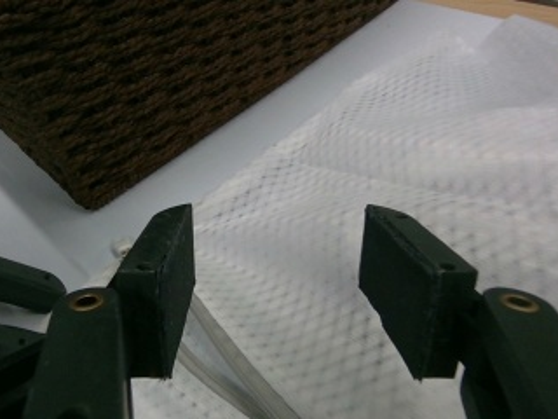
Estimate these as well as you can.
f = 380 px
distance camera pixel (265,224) 8.4 in
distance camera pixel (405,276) 3.3 in
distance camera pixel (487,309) 2.7 in
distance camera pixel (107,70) 7.3 in
